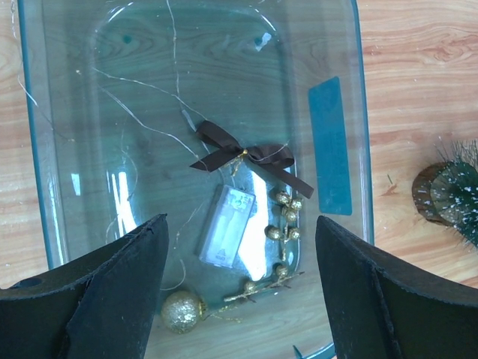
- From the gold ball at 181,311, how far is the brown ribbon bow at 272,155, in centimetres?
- Approximately 16.9 centimetres.
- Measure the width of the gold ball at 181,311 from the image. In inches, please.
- Approximately 1.4 inches.
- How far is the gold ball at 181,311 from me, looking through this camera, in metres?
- Approximately 0.287 metres.
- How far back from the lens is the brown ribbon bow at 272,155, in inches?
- Approximately 12.9 inches.
